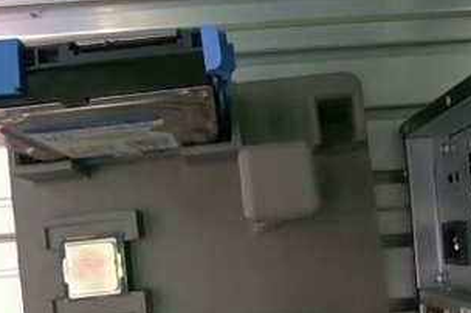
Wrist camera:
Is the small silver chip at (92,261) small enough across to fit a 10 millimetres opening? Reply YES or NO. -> NO
